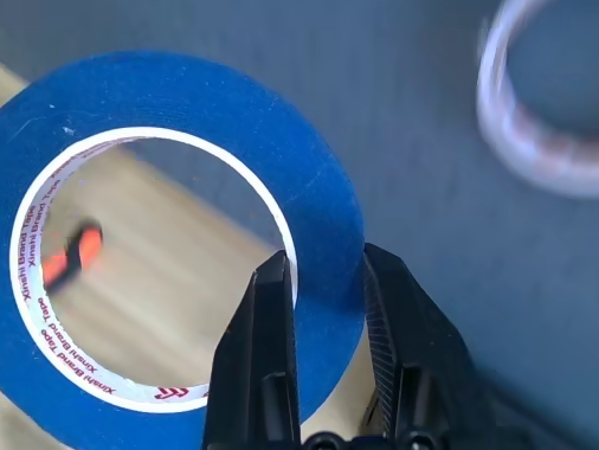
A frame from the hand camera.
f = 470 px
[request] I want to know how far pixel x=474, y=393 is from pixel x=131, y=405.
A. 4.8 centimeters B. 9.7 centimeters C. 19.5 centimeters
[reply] B
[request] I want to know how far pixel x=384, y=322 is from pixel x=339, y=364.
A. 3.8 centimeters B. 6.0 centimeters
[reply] A
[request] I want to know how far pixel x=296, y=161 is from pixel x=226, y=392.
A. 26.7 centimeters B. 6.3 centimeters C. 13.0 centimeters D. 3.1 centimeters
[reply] B
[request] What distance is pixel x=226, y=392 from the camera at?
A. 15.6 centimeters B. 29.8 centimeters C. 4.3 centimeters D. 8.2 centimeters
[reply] D
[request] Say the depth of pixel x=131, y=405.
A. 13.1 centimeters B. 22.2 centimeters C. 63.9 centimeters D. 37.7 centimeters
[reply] A
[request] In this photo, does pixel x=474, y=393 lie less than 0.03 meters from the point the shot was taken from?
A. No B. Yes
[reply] A
